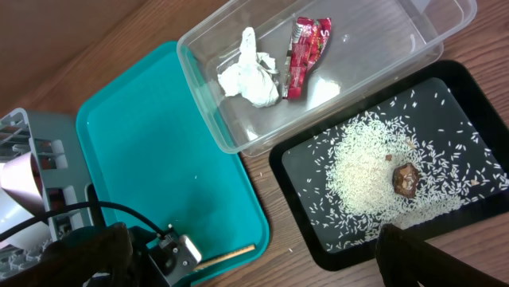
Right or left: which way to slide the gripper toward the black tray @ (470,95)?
Right
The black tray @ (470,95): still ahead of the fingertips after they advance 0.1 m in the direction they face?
Yes
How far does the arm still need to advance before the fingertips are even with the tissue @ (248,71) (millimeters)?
Approx. 329 mm
